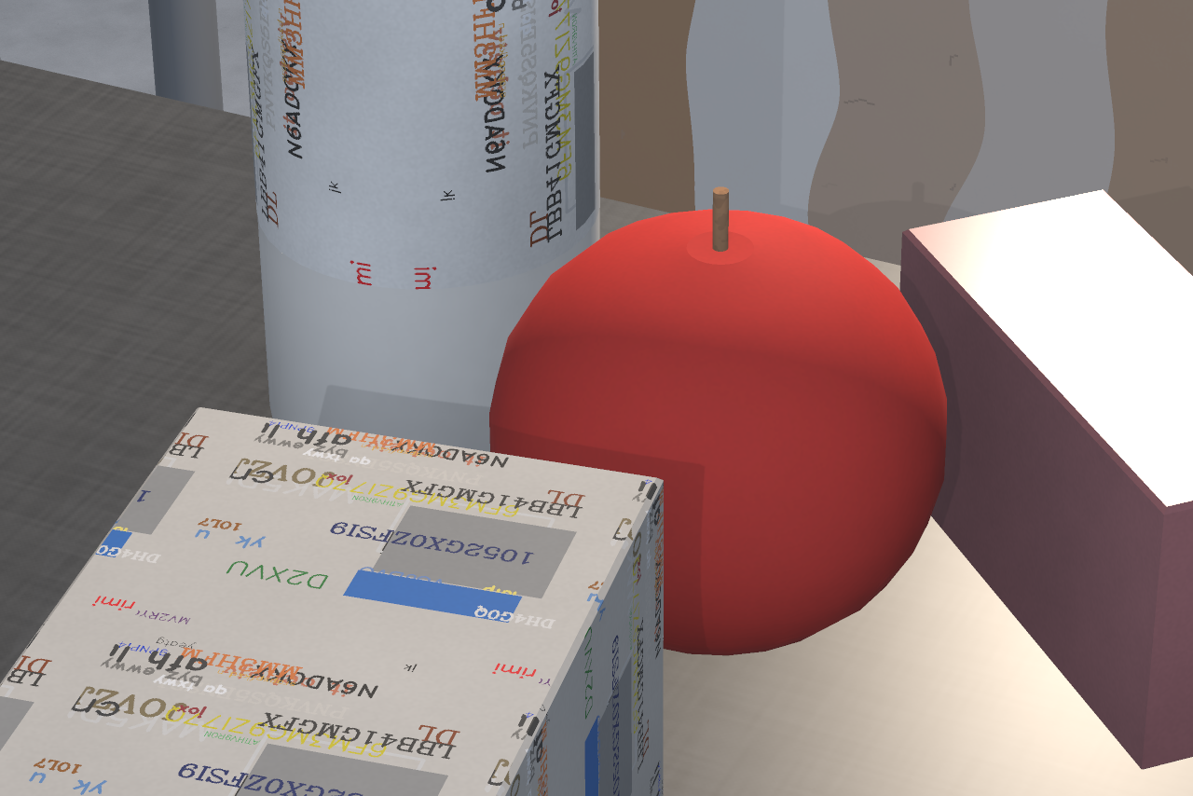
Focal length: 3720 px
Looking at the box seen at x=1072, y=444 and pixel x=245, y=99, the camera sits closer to the box seen at x=1072, y=444.
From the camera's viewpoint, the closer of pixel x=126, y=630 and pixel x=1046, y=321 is pixel x=126, y=630.
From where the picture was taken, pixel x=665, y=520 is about 56.7 cm away.
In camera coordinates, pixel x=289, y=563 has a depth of 50.2 cm.
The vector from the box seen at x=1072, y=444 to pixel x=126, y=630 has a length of 16.4 cm.
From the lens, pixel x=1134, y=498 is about 56.1 cm away.
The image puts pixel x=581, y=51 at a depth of 62.2 cm.
